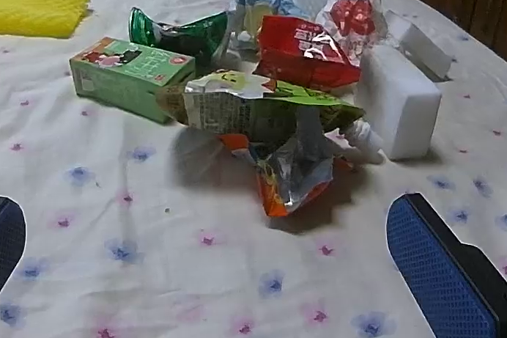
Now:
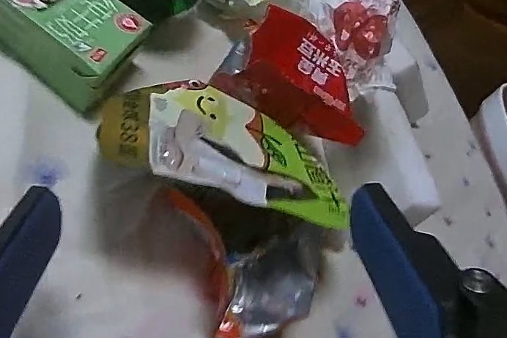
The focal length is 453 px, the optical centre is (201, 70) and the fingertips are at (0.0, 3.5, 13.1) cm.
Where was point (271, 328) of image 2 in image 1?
[305, 201]
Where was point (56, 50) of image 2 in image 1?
[134, 84]
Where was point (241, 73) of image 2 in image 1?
[260, 65]
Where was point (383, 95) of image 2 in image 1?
[378, 48]
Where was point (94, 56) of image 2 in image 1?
[157, 78]
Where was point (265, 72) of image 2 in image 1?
[274, 56]
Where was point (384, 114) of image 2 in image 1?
[378, 57]
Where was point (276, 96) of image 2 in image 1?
[290, 71]
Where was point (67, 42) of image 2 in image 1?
[138, 76]
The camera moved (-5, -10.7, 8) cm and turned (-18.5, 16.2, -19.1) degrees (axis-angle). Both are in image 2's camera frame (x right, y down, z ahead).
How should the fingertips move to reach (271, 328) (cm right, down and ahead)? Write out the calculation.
In image 1: (305, 201)
Lens distortion: too large to triangulate
Depth ≈ 15.6 cm
Right of the camera ≈ 2.8 cm
Down from the camera ≈ 10.2 cm
Offset = (right, down, depth) − fingertips = (2.8, 10.2, 15.6) − (0.0, 3.5, 13.1) = (2.8, 6.7, 2.5) cm
Would the fingertips close on that exact spot? no
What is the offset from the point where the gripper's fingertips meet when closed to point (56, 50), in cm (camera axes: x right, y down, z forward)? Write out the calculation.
In image 1: (134, 84)
Lens distortion: small
With the camera's turn undone = (134, 84) rotated by (18.5, -16.2, 19.1) degrees = (13, -120)
Parallax in y = -120 − 50 = -170 px
Pixels from centre = -120 − 70 = -190 px
Depth = (focal length × move down − pixels from centre × move ahead) / parallax = (453 × (-10.7) − (-190) × 8) / (-170) = (-4847.1 − (-1520)) / (-170) = -3327.1 / (-170) = 19.6 cm
Right of the camera ≈ -6.5 cm
Down from the camera ≈ -0.9 cm
Offset = (right, down, depth) − fingertips = (-6.5, -0.9, 19.6) − (0.0, 3.5, 13.1) = (-6.5, -4.4, 6.5) cm
Would the fingertips close on that exact spot? no
